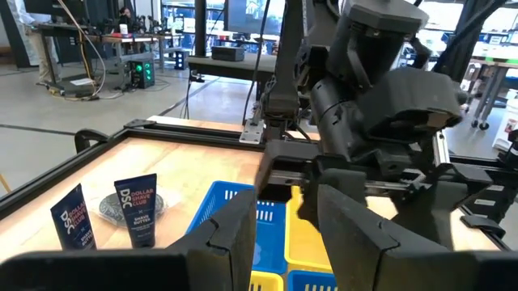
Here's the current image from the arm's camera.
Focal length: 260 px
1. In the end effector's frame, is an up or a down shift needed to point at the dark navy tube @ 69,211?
Down.
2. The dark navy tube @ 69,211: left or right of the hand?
left
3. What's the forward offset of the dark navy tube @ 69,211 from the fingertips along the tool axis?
Roughly 126 millimetres.
